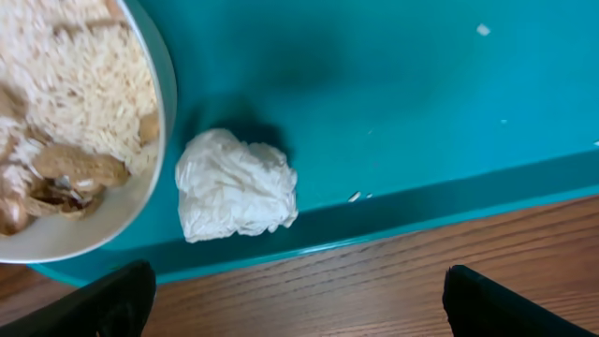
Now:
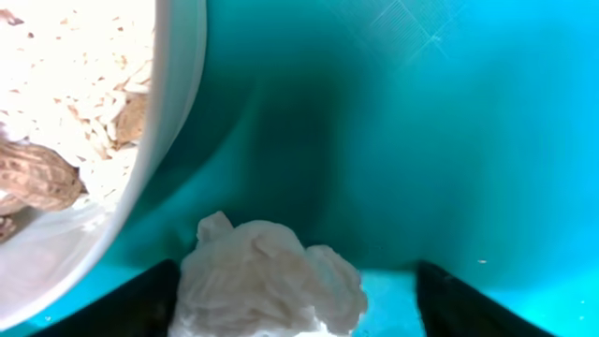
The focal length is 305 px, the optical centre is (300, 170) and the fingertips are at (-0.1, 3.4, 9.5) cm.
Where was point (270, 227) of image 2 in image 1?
[217, 131]
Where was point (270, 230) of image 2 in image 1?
[217, 133]
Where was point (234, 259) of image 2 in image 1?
[198, 154]
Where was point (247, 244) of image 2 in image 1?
[204, 144]
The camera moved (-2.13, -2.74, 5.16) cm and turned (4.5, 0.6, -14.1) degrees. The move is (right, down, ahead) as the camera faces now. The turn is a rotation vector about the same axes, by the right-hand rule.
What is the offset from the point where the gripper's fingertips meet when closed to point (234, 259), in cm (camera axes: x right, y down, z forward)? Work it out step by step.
Match in image 1: (198, 154)
Lens distortion: small
Without the rotation = (198, 154) rotated by (-4.5, -0.6, 14.1) degrees = (199, 153)
Disparity in y = 153 - 259 = -106 px
Pixels from centre = 153 - 170 = -17 px
Depth = (focal length * move down - pixels from centre * move ahead) / disparity = (305 * (-2.74) - (-17) * 5.16) / (-106) = (-835.7 - (-87.72)) / (-106) = -747.98 / (-106) = 7.1 cm
Right of the camera = (x - centre x) * depth / focal length = (234 - 300) * 7.1 / 305 = -1.5 cm
Down from the camera = (y - centre y) * depth / focal length = (259 - 170) * 7.1 / 305 = 2.1 cm
From the fingertips = (right, down, depth) - fingertips = (-1.5, 2.1, 7.1) - (-0.1, 3.4, 9.5) = (-1.4, -1.3, -2.4) cm
Would the fingertips close on that exact spot? no
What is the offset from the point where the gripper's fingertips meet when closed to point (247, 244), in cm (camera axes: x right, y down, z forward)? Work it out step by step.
Match in image 1: (204, 144)
Lens distortion: small
Without the rotation = (204, 144) rotated by (-4.5, -0.6, 14.1) degrees = (207, 145)
Disparity in y = 145 - 244 = -99 px
Pixels from centre = 145 - 170 = -25 px
Depth = (focal length * move down - pixels from centre * move ahead) / disparity = (305 * (-2.74) - (-25) * 5.16) / (-99) = (-835.7 - (-129)) / (-99) = -706.7 / (-99) = 7.1 cm
Right of the camera = (x - centre x) * depth / focal length = (247 - 300) * 7.1 / 305 = -1.2 cm
Down from the camera = (y - centre y) * depth / focal length = (244 - 170) * 7.1 / 305 = 1.7 cm
From the fingertips = (right, down, depth) - fingertips = (-1.2, 1.7, 7.1) - (-0.1, 3.4, 9.5) = (-1.1, -1.7, -2.4) cm
Would the fingertips close on that exact spot? no
